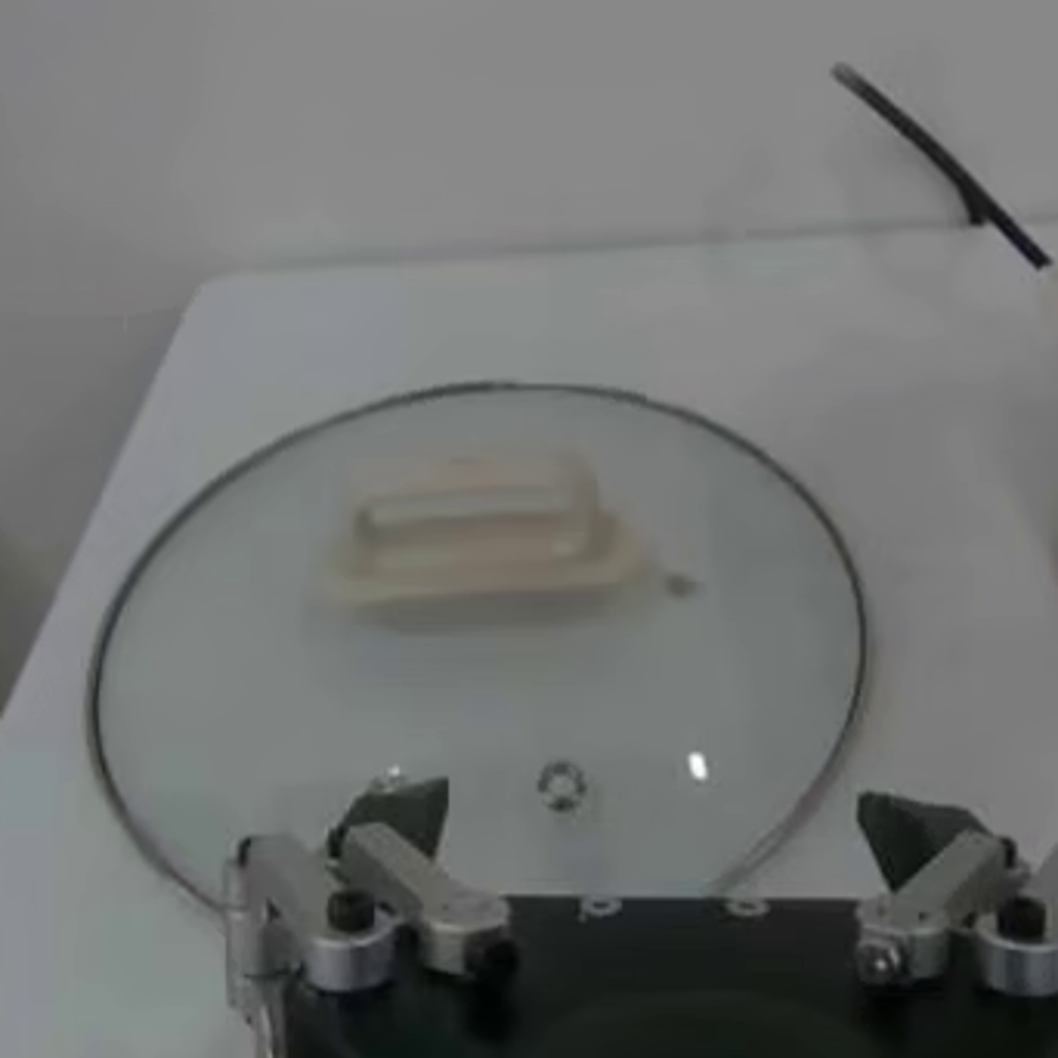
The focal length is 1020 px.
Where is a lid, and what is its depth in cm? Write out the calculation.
Position in the image: (505, 589)
Edges: (101, 647), (865, 633)
Span in the image = sqrt((865 - 101)^2 + (647 - 633)^2) = 764 px
Physical span: about 27.9 cm
Distance from the camera = focal length * physical span / span in the image = 1020 * 27.9 / 764 = 37.2 cm
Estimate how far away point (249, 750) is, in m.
0.34
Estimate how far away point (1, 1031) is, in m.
0.28
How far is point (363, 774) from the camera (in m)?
0.33
